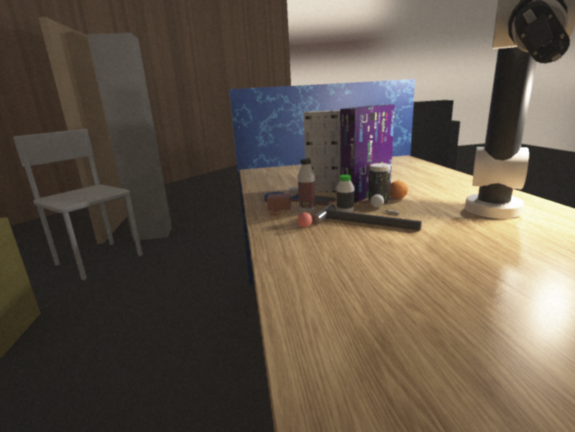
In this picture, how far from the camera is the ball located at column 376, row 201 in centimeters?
around 103.3 cm
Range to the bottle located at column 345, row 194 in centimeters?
around 100.2 cm
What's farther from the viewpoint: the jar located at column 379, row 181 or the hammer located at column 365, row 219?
the jar
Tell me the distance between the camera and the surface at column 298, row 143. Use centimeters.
around 172.9 cm
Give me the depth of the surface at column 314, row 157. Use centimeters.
around 121.9 cm
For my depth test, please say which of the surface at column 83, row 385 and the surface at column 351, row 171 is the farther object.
the surface at column 83, row 385
